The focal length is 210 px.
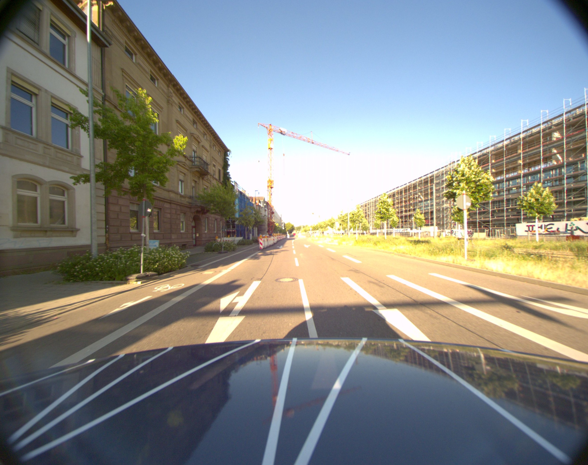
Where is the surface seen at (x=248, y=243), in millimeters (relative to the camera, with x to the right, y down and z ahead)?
(-6616, 1292, 29217)

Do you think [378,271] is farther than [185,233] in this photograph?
No

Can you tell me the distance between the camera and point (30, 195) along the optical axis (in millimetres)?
8444

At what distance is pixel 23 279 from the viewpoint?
7.70m

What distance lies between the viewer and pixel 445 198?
469 inches

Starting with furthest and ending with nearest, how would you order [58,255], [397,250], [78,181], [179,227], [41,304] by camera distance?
[179,227] → [397,250] → [58,255] → [78,181] → [41,304]

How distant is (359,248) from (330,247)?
133 inches

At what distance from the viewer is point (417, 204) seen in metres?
79.0

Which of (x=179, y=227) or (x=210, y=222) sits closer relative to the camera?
(x=179, y=227)

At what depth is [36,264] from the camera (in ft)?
27.7

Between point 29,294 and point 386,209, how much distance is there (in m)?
22.9

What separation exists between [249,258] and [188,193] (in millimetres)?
11306

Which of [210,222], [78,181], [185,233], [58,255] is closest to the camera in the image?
[78,181]

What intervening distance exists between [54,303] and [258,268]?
6.71m

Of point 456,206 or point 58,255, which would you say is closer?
point 456,206

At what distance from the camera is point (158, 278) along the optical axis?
27.6 feet

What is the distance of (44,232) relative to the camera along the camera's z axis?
28.4 feet

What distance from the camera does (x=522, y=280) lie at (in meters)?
5.84

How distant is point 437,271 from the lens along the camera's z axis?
7922mm

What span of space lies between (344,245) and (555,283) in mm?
17183

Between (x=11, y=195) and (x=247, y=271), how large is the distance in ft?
30.1

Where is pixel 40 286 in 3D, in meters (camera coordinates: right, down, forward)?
(-8.23, 1.68, 6.68)

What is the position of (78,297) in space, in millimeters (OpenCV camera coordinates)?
(-6091, 1754, 5800)
